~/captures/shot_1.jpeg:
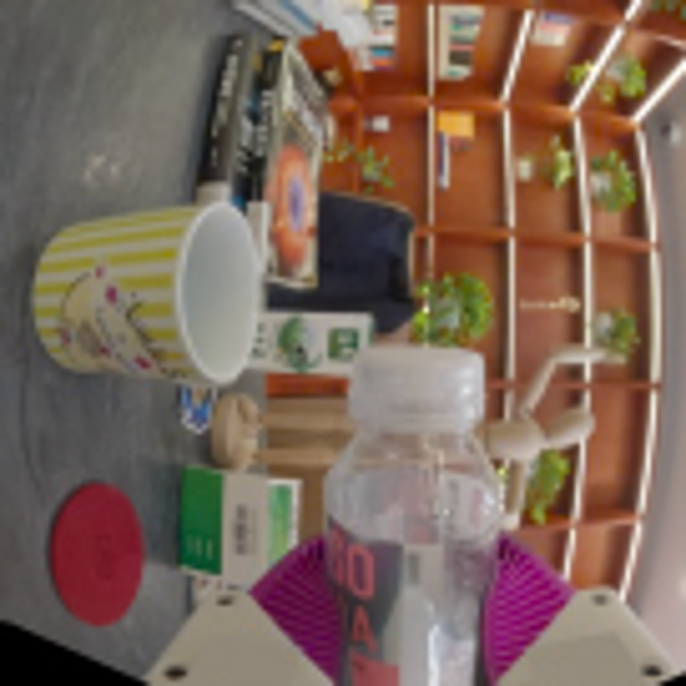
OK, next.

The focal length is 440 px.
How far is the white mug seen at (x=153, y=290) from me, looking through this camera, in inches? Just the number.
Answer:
5.8
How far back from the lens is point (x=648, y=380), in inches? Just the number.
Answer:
81.1
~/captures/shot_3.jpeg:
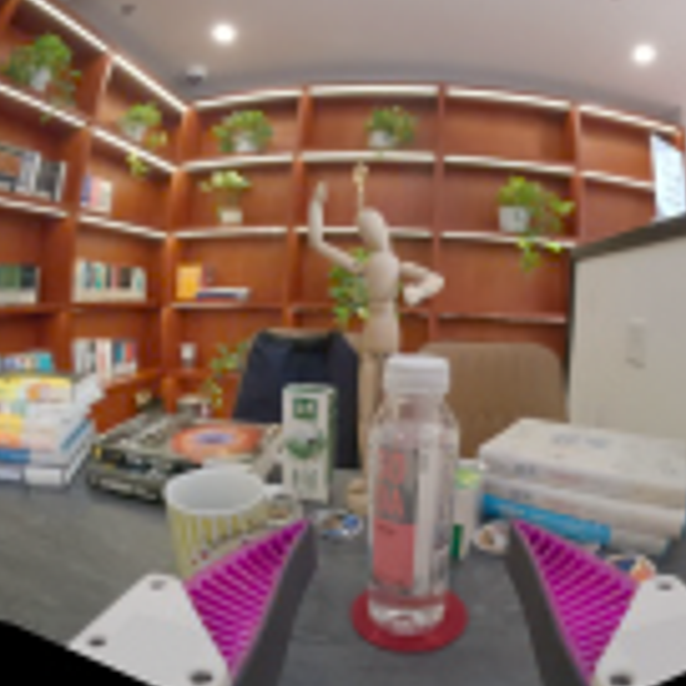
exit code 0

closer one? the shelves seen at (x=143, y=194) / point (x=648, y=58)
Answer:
point (x=648, y=58)
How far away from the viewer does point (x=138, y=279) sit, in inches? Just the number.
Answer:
95.1
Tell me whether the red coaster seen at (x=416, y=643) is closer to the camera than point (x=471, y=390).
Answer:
Yes.
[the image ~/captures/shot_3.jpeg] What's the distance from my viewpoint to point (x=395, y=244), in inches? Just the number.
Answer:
95.5
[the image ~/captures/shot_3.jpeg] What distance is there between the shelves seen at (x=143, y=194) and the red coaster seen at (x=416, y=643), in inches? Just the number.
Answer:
109.7
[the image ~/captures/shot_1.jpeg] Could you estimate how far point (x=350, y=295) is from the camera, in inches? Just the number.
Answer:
35.7
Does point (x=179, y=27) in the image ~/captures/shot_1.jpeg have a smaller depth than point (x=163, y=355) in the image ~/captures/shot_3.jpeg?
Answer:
Yes.
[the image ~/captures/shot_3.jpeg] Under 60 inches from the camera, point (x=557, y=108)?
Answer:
No.
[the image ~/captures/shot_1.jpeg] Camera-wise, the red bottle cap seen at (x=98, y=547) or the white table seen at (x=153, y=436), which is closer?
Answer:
red bottle cap
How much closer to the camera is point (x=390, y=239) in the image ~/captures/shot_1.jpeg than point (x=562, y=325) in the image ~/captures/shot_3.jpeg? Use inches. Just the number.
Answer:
53.5
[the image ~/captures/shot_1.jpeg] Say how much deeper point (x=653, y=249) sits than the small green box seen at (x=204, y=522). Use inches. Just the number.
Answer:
67.5
